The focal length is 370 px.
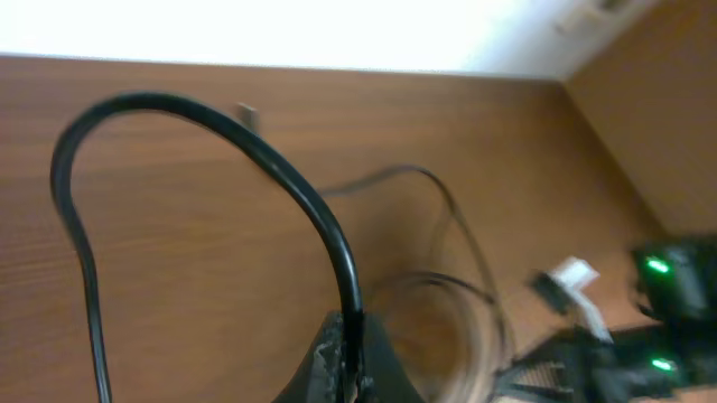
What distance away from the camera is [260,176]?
0.434 m

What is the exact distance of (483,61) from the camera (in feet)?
2.305

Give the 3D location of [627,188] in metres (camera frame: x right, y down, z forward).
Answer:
(0.601, -0.030, 0.807)

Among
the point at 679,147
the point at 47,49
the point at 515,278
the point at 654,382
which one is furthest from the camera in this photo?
the point at 679,147

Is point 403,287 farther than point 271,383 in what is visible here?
Yes

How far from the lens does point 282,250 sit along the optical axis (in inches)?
15.89

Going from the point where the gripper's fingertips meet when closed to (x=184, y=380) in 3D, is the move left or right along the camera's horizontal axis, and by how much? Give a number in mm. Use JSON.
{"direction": "left", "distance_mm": 150}

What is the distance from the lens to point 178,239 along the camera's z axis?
36.3 cm

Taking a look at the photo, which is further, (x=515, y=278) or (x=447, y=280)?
(x=515, y=278)

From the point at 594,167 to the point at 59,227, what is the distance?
91.7 centimetres

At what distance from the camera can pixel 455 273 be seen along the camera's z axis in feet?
1.600

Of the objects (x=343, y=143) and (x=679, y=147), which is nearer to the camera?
(x=343, y=143)

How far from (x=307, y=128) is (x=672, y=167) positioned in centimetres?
81.2

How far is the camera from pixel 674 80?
0.771 metres

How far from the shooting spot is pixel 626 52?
0.830 metres

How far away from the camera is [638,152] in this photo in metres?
0.838

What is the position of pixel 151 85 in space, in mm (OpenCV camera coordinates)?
(-246, -138, 428)

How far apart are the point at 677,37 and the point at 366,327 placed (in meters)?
1.023

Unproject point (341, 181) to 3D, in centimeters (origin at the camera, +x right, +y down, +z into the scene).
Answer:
(-2.4, -2.7, 48.0)

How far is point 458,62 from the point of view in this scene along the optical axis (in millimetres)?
677

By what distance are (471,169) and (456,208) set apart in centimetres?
9.6

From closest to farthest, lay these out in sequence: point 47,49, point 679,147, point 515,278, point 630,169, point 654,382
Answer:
point 654,382, point 47,49, point 515,278, point 679,147, point 630,169

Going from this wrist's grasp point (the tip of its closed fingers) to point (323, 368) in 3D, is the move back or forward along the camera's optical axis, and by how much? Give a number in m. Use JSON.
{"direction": "back", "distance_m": 0.031}

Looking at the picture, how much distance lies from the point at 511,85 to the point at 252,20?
0.588 metres

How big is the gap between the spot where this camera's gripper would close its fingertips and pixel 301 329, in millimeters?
298

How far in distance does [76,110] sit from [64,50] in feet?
0.247

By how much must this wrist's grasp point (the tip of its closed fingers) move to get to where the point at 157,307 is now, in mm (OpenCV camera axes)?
(-182, 62, 232)
